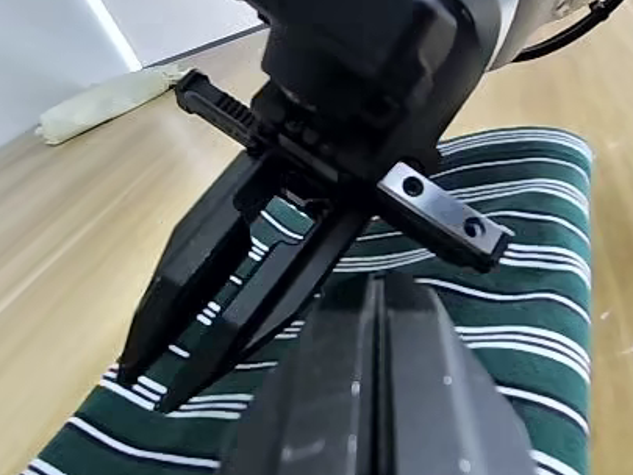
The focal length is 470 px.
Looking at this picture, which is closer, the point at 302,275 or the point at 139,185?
the point at 302,275

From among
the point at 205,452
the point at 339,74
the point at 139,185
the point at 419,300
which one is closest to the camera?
the point at 419,300

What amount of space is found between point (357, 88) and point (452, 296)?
8.8cm

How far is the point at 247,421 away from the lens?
0.222 ft

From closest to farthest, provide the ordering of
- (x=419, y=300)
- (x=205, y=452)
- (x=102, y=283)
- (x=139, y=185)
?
(x=419, y=300)
(x=205, y=452)
(x=102, y=283)
(x=139, y=185)

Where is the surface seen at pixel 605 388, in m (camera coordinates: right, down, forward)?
(0.087, 0.045, 0.134)

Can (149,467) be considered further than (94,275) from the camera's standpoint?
No

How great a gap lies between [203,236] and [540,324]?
0.364 feet

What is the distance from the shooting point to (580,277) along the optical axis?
156 mm

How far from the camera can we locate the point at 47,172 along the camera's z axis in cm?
57.5

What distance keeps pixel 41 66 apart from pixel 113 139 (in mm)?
376

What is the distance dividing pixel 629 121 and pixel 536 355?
0.156m

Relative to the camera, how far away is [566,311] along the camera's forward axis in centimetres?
14.8

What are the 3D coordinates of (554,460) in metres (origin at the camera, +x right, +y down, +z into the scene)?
(0.061, 0.057, 0.116)

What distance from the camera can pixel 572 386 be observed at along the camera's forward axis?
0.130m

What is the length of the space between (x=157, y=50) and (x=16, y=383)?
81.5cm

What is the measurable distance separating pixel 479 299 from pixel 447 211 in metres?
0.046

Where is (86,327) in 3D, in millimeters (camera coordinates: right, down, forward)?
(-123, 49, 274)

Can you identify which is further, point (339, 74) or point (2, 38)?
point (2, 38)

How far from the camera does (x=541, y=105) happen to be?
27.0 centimetres

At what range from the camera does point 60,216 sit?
436 millimetres

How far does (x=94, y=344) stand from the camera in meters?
0.257

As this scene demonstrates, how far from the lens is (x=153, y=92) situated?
69.1 centimetres
